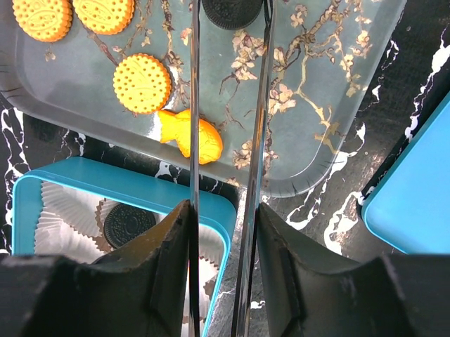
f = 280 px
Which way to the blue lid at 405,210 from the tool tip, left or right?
That's right.
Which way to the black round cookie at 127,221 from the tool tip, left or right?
That's left.
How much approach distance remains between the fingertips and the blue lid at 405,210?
1.8in ahead.
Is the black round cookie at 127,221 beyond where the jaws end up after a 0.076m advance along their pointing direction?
no
